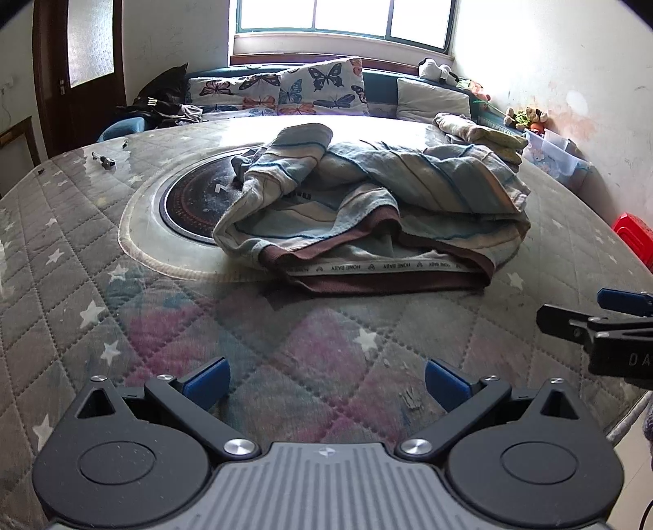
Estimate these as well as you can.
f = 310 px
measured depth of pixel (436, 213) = 27.1 cm.
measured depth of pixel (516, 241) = 25.5 cm.
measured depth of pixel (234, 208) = 21.0 cm.
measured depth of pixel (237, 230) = 23.0 cm.
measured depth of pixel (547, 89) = 131.7 cm.
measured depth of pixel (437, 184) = 25.3 cm.
